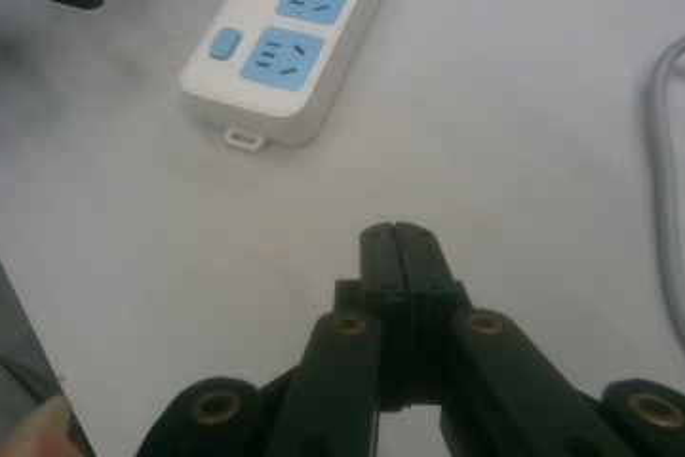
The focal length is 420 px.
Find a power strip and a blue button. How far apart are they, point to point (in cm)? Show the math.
Power strip: pixel (267, 67), depth ≈ 20.3 cm
Blue button: pixel (227, 39), depth ≈ 20.9 cm
Gap in the image plane ≈ 2.8 cm
Depth gap = 20.9 − 20.3 = 0.6 cm
Total distance = √(gap in the image plane² + depth gap²) = √(2.8² + 0.6²) = 2.9 cm
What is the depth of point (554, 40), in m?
0.226
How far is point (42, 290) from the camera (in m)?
0.205
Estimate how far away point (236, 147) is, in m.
0.222
